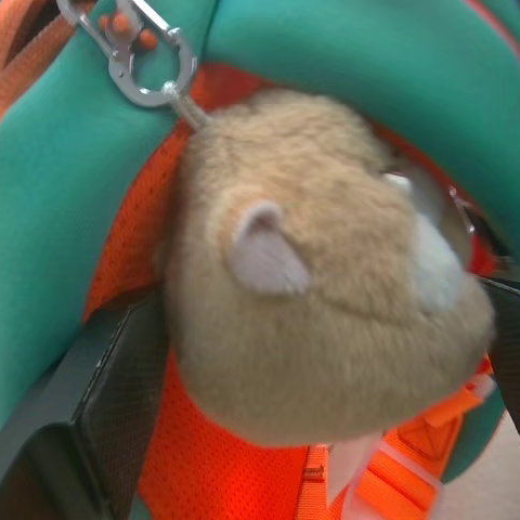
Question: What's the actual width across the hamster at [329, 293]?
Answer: About 5.2 centimeters.

